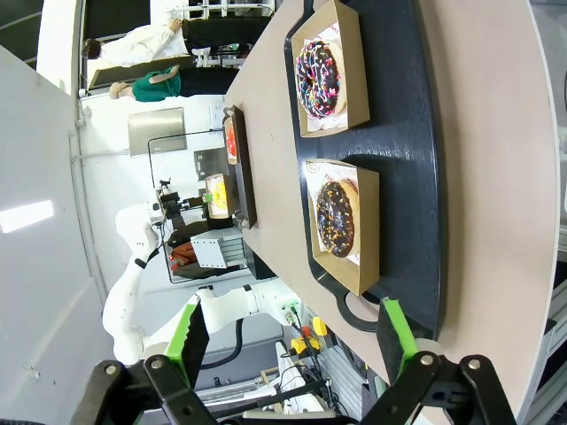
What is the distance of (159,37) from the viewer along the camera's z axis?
1917 mm

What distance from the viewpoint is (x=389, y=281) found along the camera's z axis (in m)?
0.344

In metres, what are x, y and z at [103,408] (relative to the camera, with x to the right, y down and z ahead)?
(-0.051, 0.053, 0.069)

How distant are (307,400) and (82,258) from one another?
3.447 m

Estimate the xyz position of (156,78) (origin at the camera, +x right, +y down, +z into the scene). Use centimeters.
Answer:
(-110.5, -122.1, 243.9)

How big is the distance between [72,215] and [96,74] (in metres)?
2.036

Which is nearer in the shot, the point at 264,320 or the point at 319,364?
the point at 319,364

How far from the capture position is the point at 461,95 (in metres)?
0.207

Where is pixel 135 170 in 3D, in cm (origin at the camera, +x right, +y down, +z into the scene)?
(-196.8, -65.2, 391.9)

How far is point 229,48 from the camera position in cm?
278.1

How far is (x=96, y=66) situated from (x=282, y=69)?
4.551 meters

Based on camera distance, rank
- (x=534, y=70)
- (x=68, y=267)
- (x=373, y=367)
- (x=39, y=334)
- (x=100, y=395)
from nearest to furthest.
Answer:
(x=100, y=395) < (x=534, y=70) < (x=373, y=367) < (x=39, y=334) < (x=68, y=267)

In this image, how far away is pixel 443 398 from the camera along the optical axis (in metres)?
0.086

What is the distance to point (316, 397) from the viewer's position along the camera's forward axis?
102.6cm

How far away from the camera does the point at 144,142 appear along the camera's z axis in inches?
153.71

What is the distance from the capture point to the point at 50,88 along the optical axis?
2.652m

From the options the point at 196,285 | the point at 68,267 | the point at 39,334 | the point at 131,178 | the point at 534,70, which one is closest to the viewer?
the point at 534,70

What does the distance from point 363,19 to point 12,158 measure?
112.78 inches

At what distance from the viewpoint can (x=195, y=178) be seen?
4166 mm

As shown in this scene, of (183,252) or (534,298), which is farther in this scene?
(183,252)

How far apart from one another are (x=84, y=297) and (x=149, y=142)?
2.144 meters

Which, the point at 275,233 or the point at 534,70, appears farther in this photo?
the point at 275,233

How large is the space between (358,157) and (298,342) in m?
0.859
